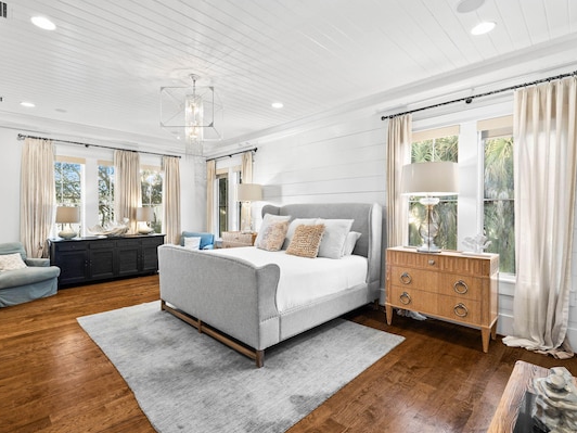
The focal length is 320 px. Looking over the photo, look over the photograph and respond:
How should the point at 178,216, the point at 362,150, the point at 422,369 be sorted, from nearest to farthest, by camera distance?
1. the point at 422,369
2. the point at 362,150
3. the point at 178,216

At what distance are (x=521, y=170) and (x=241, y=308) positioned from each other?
2.82 metres

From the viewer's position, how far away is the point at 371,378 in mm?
2369

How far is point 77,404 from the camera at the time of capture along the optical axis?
75.9 inches

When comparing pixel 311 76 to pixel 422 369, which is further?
pixel 311 76

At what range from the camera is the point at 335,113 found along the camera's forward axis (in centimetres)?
453

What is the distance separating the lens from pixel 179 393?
2.09m

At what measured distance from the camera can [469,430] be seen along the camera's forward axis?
1847 millimetres

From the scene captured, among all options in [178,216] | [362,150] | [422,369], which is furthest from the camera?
[178,216]

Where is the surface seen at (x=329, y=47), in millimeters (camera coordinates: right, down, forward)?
(347, -1479, 2788)

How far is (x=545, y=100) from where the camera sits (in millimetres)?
2945

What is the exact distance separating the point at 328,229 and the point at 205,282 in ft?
5.30

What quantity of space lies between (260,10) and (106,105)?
9.79 feet

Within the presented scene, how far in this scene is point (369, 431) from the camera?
1.81m

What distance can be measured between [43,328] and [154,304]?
3.86ft

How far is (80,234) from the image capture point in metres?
5.40

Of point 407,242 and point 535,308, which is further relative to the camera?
point 407,242

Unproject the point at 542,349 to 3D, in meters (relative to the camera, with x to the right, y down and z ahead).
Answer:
(2.16, 1.14, 2.87)

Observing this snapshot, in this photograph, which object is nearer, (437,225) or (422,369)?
(422,369)

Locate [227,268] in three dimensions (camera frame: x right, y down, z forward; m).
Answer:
(-0.52, 0.44, 2.65)

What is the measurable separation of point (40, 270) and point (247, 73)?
3.79 m

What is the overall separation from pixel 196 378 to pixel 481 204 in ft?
10.6

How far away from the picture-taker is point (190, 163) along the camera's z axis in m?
6.85
